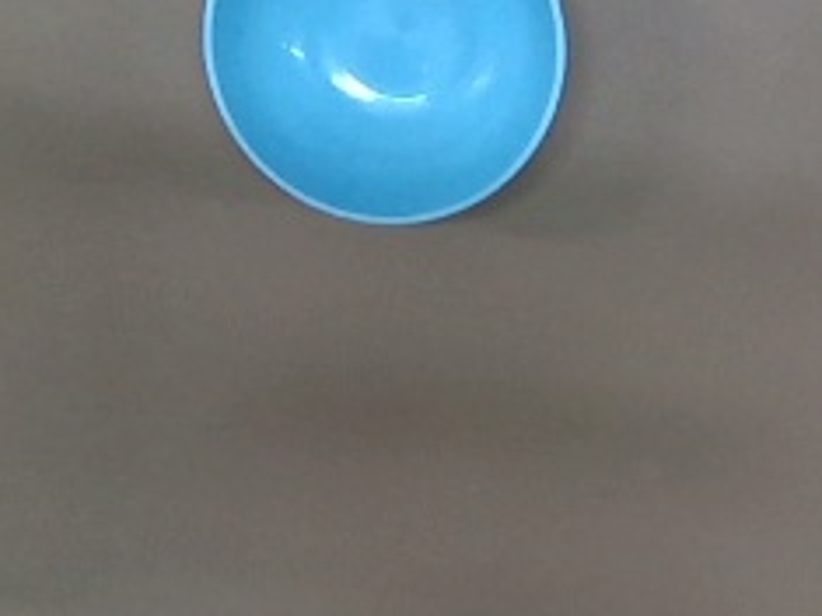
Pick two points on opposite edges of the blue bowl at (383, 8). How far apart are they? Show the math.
Actual size ≈ 13.6 cm
Edges: (204, 43), (564, 43)
Size in pixels = 564 − 204 = 360 px
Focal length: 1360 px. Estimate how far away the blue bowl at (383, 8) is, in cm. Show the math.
Depth = focal length × actual size ÷ size in pixels = 1360 × 13.6 ÷ 360 = 51.4 cm
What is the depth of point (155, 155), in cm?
57.2
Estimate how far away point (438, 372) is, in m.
0.60
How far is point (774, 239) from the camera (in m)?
0.59
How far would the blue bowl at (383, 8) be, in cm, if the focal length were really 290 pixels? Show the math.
Depth = focal length × actual size ÷ size in pixels = 290 × 13.6 ÷ 360 = 11.0 cm
